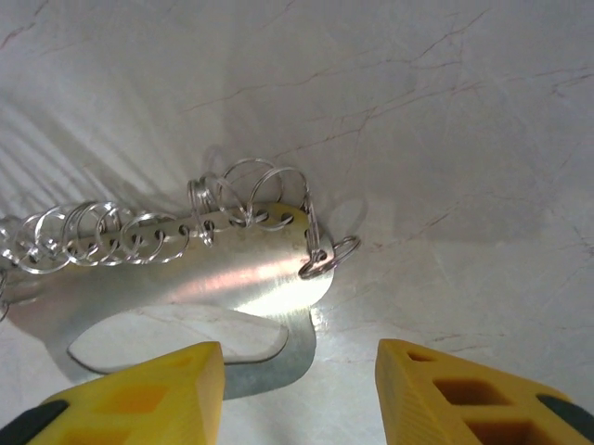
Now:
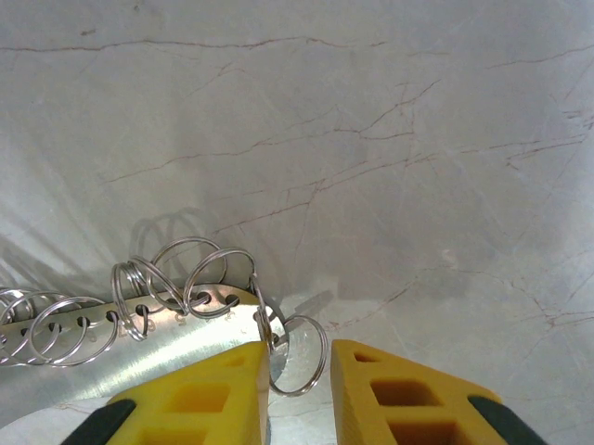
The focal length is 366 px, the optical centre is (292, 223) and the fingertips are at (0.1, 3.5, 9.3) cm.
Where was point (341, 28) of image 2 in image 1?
out of view
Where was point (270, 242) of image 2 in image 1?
[324, 166]
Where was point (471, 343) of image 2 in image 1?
[509, 269]
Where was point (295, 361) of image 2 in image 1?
[341, 279]
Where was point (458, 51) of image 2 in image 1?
out of view
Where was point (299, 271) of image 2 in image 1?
[348, 193]
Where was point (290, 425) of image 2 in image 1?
[334, 339]
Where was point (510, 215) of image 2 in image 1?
[553, 143]
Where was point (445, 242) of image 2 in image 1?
[487, 169]
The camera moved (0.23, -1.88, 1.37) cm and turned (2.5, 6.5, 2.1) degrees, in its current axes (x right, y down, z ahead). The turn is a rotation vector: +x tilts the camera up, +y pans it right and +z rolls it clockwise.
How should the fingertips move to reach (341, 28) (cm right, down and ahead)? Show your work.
In image 1: out of view, so can't triangulate
Depth ≈ 9.0 cm
Right of the camera = (x - centre x) * depth / focal length = (341 - 292) * 9.0 / 366 = 1.2 cm
Down from the camera = (y - centre y) * depth / focal length = (28 - 223) * 9.0 / 366 = -4.8 cm
From the fingertips = (right, down, depth) - fingertips = (1.2, -4.8, 9.0) - (0.1, 3.5, 9.3) = (1.1, -8.3, -0.3) cm
Would the fingertips close on that exact spot? no
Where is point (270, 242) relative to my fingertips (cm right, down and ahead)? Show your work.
In image 1: (324, 166)
Lens distortion: small
With the camera's turn undone = (324, 166) rotated by (-2.5, -6.5, -2.1) degrees = (281, 182)
Shift in y = 182 - 242 = -60 px
Pixels from centre = 182 - 223 = -41 px
Depth = (focal length * move down - pixels from centre * move ahead) / shift = (366 * (-1.88) - (-41) * 1.37) / (-60) = (-688.08 - (-56.17)) / (-60) = -631.91 / (-60) = 10.5 cm
Right of the camera = (x - centre x) * depth / focal length = (270 - 292) * 10.5 / 366 = -0.6 cm
Down from the camera = (y - centre y) * depth / focal length = (242 - 223) * 10.5 / 366 = 0.5 cm
From the fingertips = (right, down, depth) - fingertips = (-0.6, 0.5, 10.5) - (0.1, 3.5, 9.3) = (-0.7, -3.0, 1.2) cm
Would the fingertips close on that exact spot? no
